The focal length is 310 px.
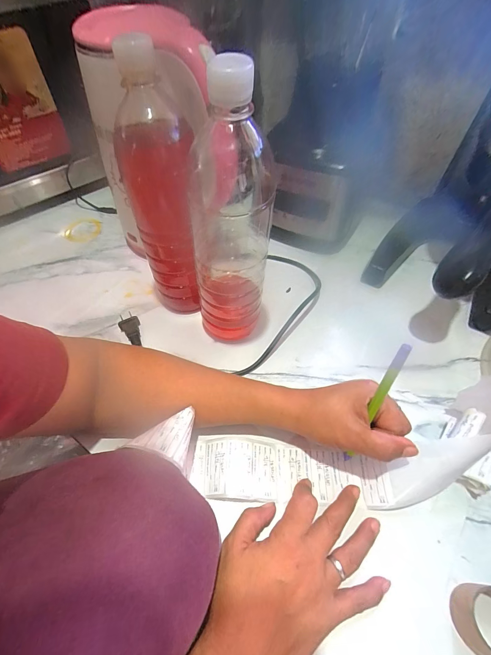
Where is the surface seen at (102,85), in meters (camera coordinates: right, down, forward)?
(-0.162, -0.267, 0.350)

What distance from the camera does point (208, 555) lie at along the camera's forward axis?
0.20 m

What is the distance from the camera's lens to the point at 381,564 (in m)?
0.26

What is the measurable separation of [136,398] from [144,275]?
0.25m

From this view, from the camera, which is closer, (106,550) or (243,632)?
(106,550)

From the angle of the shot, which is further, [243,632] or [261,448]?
[261,448]

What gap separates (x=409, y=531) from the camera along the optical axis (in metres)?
0.28

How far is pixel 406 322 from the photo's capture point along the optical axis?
0.42 metres

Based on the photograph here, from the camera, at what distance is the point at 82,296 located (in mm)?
445

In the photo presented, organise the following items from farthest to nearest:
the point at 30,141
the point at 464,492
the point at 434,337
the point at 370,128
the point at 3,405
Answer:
the point at 370,128, the point at 30,141, the point at 434,337, the point at 464,492, the point at 3,405

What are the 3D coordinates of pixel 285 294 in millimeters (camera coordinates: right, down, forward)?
(56, -44, 454)

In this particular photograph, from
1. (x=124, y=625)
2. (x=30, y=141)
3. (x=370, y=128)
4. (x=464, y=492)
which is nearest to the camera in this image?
(x=124, y=625)

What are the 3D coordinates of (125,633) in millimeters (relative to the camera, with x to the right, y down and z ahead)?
(-68, 174, 159)

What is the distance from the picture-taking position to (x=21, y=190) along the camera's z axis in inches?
20.97

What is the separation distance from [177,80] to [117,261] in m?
0.26

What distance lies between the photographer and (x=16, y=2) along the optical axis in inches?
16.15

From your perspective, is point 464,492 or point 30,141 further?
point 30,141

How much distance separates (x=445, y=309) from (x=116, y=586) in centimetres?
46.8

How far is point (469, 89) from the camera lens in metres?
0.48

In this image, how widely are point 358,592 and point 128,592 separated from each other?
0.18 metres

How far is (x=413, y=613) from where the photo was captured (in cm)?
24.3

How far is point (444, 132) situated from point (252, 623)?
2.209 ft

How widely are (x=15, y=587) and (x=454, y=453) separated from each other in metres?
0.34
